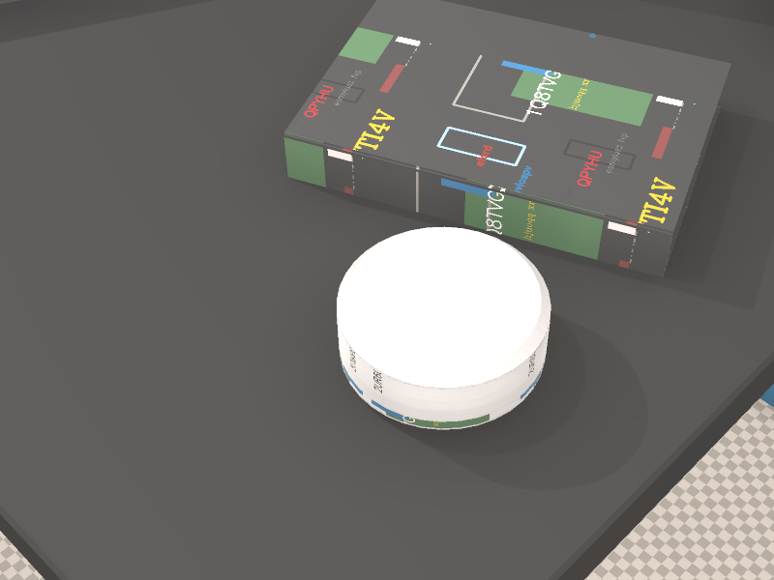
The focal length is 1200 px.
(1) Is the book at column 513, row 129 further away from the camera than the can at column 443, row 327?
Solution: Yes
(2) The spot at column 411, row 144 is how far from the camera, in cm? Number only.
Solution: 54.7
(3) How far is the spot at column 699, row 151 from me, looking through this camera, in cm? Number only.
Solution: 54.0
(4) For this image, determine the depth of the spot at column 335, row 99. Give it in cm. Number only.
Solution: 56.9
